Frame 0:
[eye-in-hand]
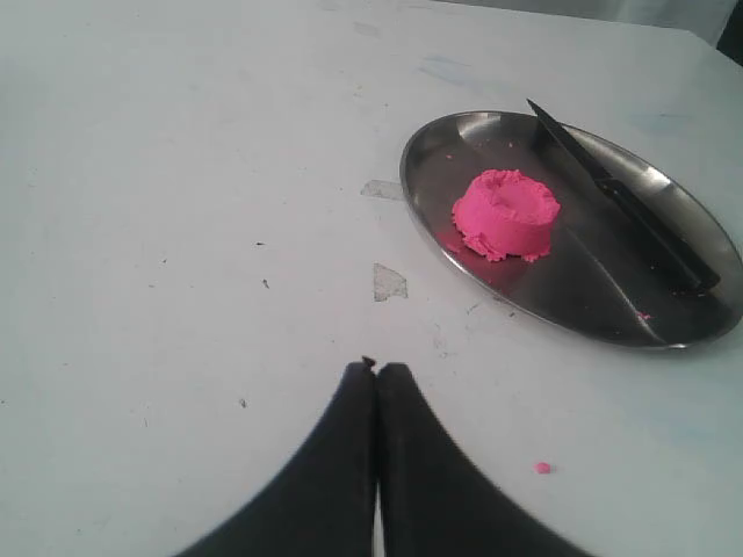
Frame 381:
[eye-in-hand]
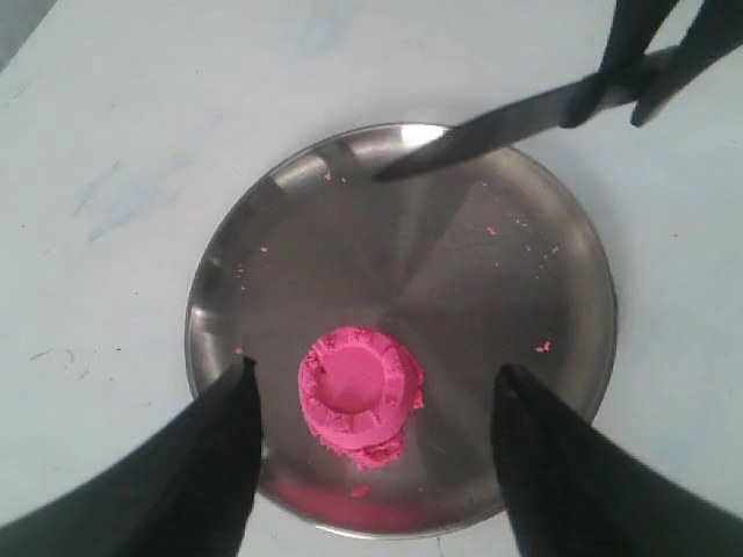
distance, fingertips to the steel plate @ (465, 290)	25 centimeters
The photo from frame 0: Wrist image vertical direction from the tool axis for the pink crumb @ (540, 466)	down
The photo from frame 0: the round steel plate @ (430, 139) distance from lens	46 centimeters
